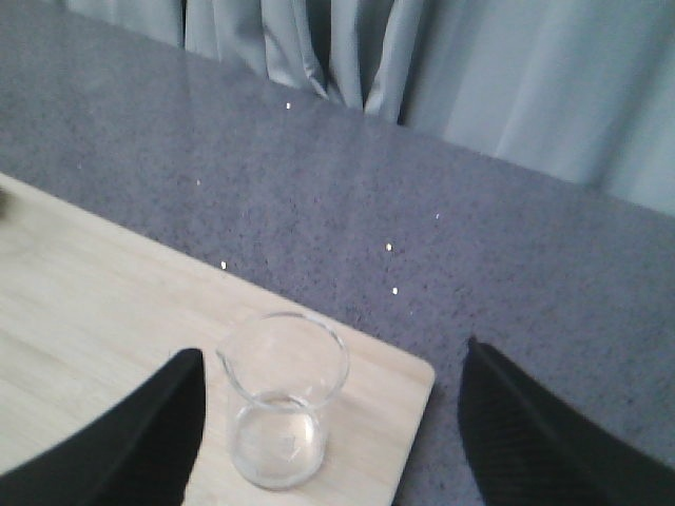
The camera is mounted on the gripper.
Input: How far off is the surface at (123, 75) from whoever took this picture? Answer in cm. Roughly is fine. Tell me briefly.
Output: The z-distance from the camera to the surface at (123, 75) is 57 cm.
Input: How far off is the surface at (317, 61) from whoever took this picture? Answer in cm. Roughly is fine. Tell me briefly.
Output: The z-distance from the camera to the surface at (317, 61) is 58 cm.
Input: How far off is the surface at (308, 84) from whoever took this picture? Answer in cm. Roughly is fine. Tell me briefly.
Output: The z-distance from the camera to the surface at (308, 84) is 60 cm.
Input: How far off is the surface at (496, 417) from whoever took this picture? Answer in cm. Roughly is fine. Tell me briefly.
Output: The z-distance from the camera to the surface at (496, 417) is 9 cm.
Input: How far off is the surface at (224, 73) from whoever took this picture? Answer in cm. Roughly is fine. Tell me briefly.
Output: The z-distance from the camera to the surface at (224, 73) is 61 cm.
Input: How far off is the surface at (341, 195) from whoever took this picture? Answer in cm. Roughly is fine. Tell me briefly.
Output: The z-distance from the camera to the surface at (341, 195) is 45 cm.
